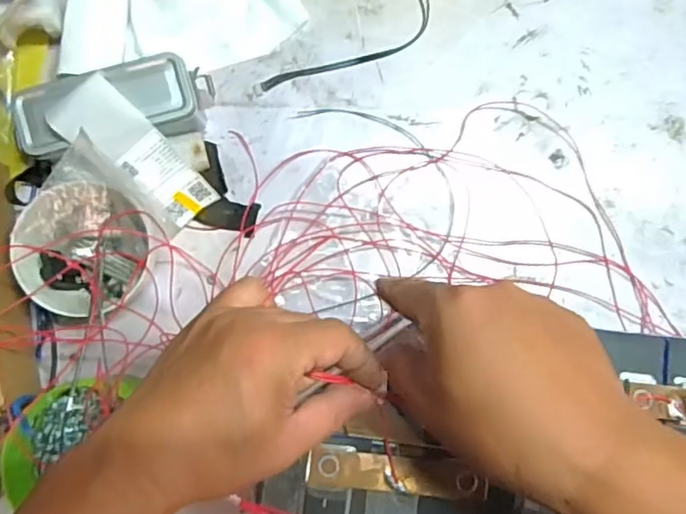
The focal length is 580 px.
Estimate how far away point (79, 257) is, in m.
0.482
